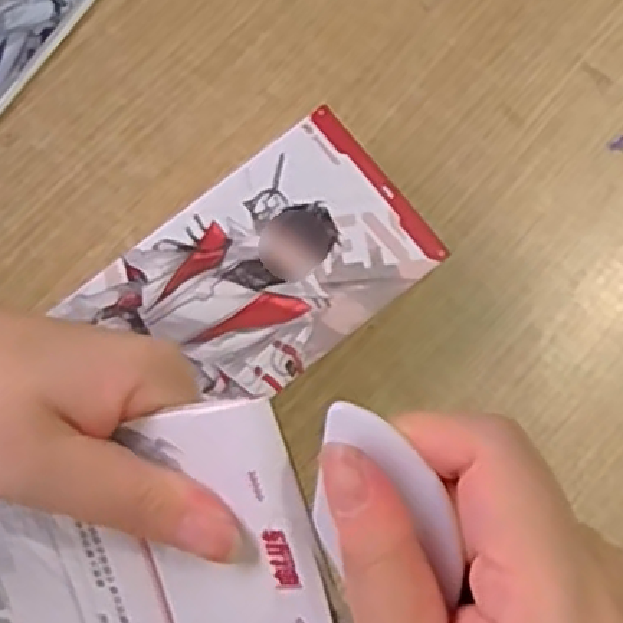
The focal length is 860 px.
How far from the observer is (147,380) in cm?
22.6

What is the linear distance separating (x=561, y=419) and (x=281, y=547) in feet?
0.685

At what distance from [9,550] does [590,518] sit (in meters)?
0.246

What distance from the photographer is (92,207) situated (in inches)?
15.61

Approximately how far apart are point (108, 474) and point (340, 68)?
0.259 meters

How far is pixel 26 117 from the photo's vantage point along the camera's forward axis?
40.0 centimetres

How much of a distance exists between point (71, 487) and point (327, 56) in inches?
10.48

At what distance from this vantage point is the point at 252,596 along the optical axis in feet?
0.758

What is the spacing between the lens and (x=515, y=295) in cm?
40.3

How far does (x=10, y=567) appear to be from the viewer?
0.902 feet

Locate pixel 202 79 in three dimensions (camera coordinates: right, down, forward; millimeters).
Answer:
(-53, -112, 407)

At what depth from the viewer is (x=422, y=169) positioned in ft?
1.338

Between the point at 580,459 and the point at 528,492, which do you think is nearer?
the point at 528,492

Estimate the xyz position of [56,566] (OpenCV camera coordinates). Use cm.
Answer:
(-7.8, 7.7, 26.5)

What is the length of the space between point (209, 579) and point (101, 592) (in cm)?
4.2

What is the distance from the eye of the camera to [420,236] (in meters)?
0.363

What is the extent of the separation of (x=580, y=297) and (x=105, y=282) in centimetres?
21.5

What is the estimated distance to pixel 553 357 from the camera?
400 mm

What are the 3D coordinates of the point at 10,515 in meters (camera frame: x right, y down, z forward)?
(-0.094, 0.063, 0.267)
